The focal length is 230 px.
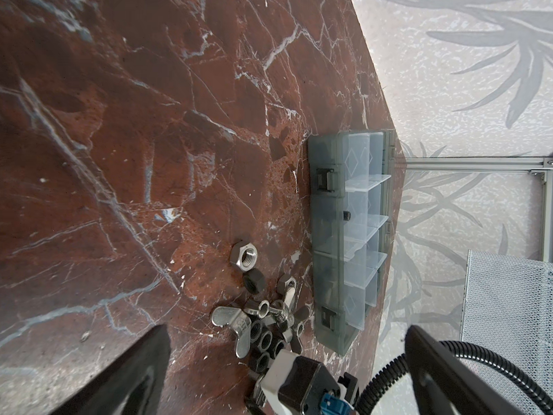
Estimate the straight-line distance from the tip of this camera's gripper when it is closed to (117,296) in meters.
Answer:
0.118

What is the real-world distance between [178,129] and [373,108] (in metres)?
0.429

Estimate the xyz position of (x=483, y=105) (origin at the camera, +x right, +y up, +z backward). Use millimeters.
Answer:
(478, 220, -508)

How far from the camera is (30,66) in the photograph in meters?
0.114

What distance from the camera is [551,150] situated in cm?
57.3

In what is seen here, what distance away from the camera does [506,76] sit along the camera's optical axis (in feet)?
1.406

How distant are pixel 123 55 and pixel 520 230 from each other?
92.2cm

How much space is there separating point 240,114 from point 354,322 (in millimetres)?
348

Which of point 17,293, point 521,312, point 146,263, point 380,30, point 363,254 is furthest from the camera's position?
point 521,312

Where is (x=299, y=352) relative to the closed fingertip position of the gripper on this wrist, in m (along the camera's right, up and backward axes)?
(0.026, -0.123, -0.202)

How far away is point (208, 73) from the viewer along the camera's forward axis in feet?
0.598

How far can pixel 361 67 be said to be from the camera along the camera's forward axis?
0.400m

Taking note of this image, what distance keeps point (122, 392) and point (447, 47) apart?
59.5 centimetres

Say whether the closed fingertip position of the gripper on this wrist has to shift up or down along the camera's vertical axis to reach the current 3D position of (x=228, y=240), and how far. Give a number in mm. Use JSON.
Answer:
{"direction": "up", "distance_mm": 23}

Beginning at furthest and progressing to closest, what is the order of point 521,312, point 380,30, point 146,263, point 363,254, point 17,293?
point 521,312 > point 380,30 > point 363,254 > point 146,263 > point 17,293

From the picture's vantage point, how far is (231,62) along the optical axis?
19.7 cm

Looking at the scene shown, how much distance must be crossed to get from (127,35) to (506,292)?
2.872ft

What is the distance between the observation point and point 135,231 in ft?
0.509

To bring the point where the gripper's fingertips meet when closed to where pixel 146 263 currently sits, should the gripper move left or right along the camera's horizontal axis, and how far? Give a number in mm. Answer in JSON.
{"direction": "left", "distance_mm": 92}

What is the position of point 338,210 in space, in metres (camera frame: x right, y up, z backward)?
(0.076, -0.003, -0.280)

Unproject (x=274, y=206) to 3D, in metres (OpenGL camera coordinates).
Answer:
(-0.002, 0.000, -0.258)

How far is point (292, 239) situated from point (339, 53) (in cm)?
26.2

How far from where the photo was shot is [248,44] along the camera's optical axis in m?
0.208

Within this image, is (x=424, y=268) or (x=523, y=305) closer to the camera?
(x=523, y=305)

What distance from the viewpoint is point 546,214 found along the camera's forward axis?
0.579 meters

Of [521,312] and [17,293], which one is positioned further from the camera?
[521,312]

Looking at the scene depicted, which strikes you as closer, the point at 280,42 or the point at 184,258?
the point at 184,258
